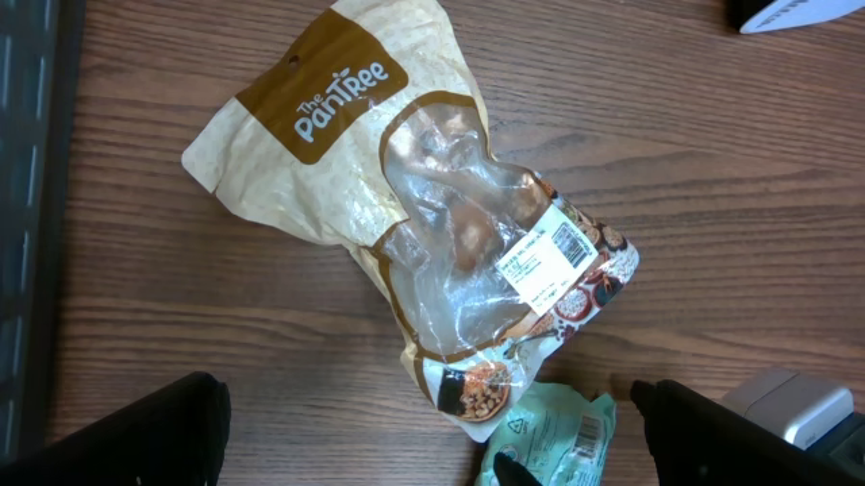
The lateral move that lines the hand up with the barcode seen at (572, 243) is 2.9 in to the right.
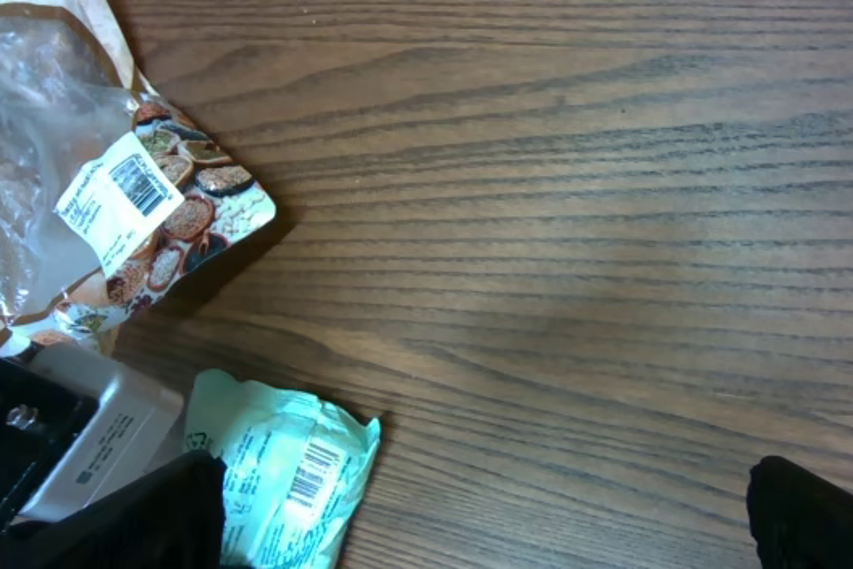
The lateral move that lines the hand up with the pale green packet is 3.2 in to the left.
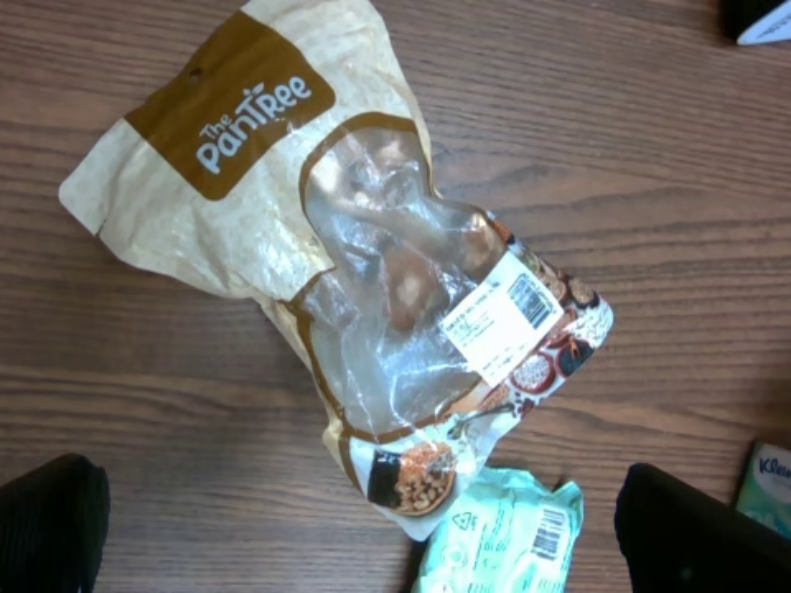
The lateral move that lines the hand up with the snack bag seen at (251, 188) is 1.5 in to the left.
